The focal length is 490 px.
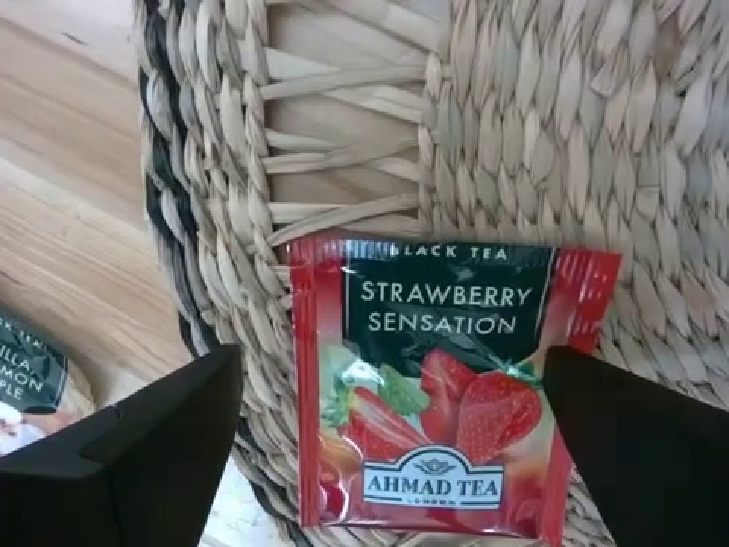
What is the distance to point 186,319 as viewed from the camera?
0.121m

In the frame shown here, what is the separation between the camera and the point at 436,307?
0.327 ft

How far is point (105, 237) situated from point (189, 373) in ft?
0.175

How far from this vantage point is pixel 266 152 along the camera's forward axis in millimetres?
101

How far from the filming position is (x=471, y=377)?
0.341 feet

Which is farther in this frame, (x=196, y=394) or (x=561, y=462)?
(x=561, y=462)

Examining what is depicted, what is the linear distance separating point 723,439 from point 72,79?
0.137 metres

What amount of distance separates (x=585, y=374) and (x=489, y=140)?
4.7 cm

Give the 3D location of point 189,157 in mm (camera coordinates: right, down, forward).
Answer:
(-38, -25, 106)

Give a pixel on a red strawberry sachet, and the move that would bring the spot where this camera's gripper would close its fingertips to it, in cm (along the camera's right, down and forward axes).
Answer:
(447, 386), offset (1.0, 0.5, -0.5)

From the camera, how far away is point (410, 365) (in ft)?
0.341

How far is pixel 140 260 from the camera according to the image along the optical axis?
12.0 cm

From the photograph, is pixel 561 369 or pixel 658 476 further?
pixel 561 369

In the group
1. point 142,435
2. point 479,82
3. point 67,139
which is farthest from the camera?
point 67,139

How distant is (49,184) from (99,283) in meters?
0.027

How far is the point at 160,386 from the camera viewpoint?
8.2cm

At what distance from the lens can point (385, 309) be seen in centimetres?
10.1

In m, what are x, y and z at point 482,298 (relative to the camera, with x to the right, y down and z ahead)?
(0.023, 0.005, 0.098)
